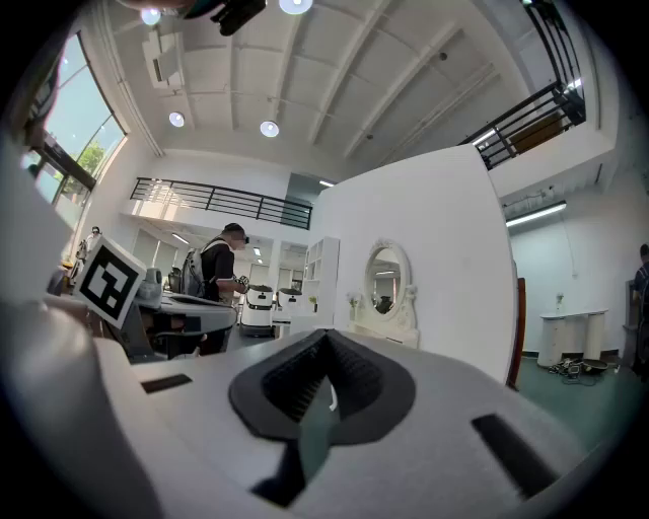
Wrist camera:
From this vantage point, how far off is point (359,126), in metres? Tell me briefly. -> The camera is separated from point (359,126) by 4.08 m.
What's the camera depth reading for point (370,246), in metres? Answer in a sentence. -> Seen from the camera, point (370,246) lies at a depth of 1.56 m.
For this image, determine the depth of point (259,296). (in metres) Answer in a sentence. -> The distance from the camera to point (259,296) comes out to 2.89 m.
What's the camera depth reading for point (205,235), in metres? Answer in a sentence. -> Seen from the camera, point (205,235) lies at a depth of 4.02 m.
